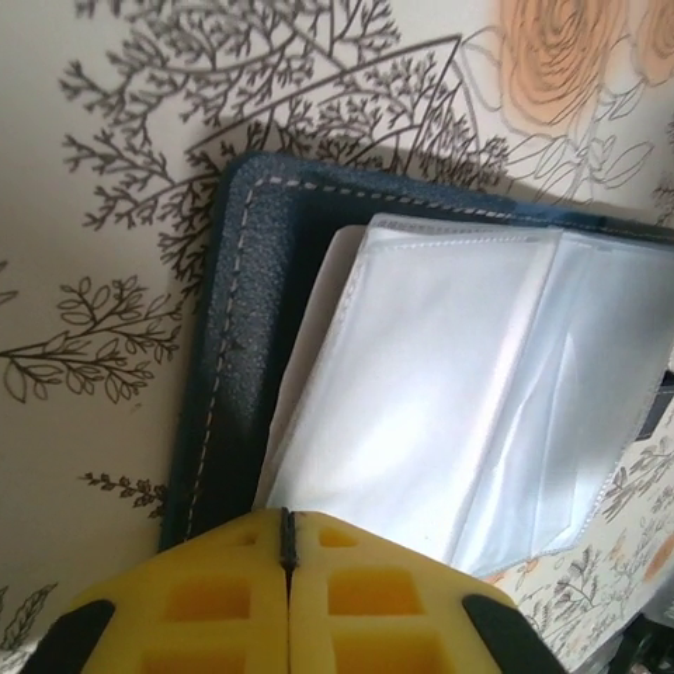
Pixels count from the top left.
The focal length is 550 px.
**Question:** What's the hand-relative offset to the stitched navy cover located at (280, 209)? I need it in cm. No need to be exact. Answer in a sentence.
**Answer:** Shift 0 centimetres to the left, 6 centimetres up and 0 centimetres forward.

